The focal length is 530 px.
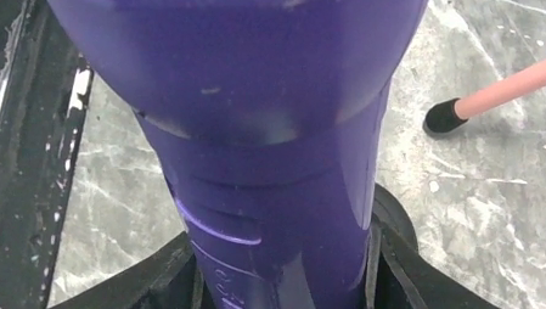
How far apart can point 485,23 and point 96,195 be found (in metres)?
0.30

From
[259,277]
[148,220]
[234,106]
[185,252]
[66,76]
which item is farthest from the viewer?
[66,76]

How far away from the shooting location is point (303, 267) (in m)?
0.09

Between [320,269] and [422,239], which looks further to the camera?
[422,239]

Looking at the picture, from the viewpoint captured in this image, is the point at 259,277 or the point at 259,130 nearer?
the point at 259,130

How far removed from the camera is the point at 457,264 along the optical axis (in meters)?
0.33

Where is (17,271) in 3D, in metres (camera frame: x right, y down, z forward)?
(-0.178, 0.082, 0.380)

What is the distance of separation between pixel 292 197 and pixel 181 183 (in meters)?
0.02

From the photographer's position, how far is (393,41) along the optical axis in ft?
0.21

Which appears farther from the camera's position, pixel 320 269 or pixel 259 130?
pixel 320 269

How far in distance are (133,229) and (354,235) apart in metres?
0.30

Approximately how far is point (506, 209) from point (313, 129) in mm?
309

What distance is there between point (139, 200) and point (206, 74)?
334mm

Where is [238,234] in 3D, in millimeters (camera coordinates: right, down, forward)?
(-5, 13, 86)

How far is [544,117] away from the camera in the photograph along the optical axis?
1.137 feet

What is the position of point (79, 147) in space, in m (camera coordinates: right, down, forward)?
(-0.140, -0.005, 0.395)

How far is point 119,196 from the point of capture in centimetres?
38.2

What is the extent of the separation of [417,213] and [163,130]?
299 mm

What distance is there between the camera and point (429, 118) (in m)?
0.35

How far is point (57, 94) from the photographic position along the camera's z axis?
0.41 metres

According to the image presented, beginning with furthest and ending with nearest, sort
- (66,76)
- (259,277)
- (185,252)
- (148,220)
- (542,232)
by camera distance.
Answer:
1. (66,76)
2. (148,220)
3. (542,232)
4. (185,252)
5. (259,277)

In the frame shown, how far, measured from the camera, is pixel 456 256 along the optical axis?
33.6cm

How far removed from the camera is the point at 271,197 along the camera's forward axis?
7.8 cm
